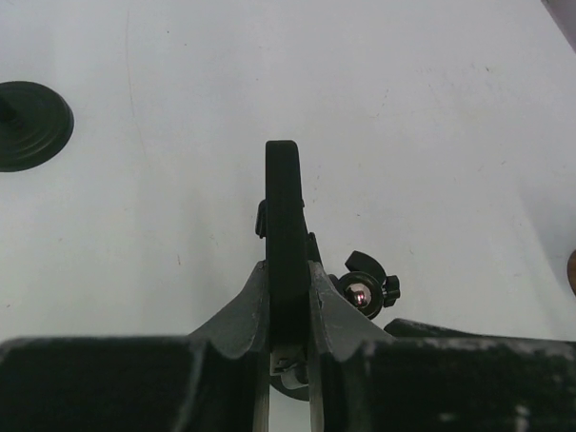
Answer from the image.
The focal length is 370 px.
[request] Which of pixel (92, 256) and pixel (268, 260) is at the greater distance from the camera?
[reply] Pixel (92, 256)
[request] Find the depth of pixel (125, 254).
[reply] 14.6 inches
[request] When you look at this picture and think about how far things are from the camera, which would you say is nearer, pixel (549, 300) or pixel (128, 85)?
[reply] Pixel (549, 300)
